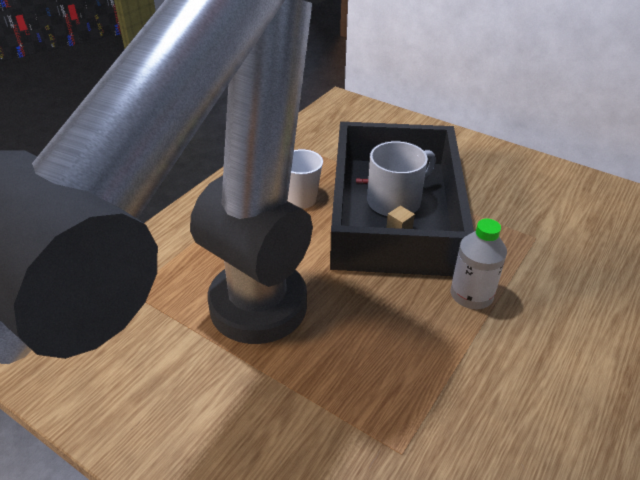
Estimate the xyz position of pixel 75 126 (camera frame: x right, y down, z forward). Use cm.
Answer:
(-16.5, -7.7, 40.5)

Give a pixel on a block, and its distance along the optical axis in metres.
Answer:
(400, 218), 0.926 metres

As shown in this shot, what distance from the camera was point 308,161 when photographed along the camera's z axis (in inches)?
39.12

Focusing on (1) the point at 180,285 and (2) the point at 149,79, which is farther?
(1) the point at 180,285

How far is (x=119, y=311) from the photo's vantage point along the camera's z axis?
40.4 centimetres

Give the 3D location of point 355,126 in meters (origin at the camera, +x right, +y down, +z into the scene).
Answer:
(0.062, -0.199, 1.051)

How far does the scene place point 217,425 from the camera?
2.275ft

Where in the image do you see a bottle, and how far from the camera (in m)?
[479, 266], 0.778 m

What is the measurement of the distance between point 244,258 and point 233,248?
19 mm

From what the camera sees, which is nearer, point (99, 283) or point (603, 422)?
point (99, 283)

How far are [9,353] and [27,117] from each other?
249.5 cm

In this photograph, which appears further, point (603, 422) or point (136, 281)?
point (603, 422)

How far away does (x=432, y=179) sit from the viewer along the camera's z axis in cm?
105.4

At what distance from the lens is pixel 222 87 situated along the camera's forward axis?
480 mm

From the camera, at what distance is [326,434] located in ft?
2.250

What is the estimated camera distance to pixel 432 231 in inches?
32.99

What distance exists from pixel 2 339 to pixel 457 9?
3.327ft

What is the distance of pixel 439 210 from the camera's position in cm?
98.9

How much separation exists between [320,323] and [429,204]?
31.6 centimetres
